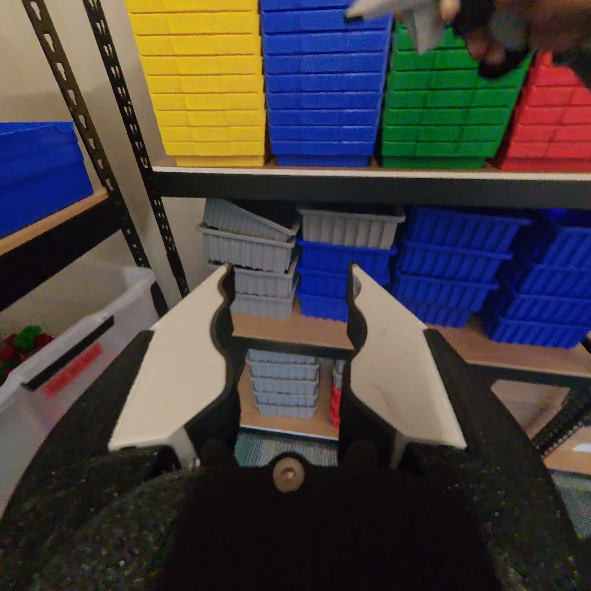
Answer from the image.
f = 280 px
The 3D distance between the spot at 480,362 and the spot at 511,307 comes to 17.8 cm.
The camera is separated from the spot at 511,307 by 79.1 cm.
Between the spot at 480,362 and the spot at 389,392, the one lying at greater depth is the spot at 480,362.
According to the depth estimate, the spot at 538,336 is 83.7 cm from the camera.
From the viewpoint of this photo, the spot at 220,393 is 7.2 cm away.
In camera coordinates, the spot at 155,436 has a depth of 6.2 cm.
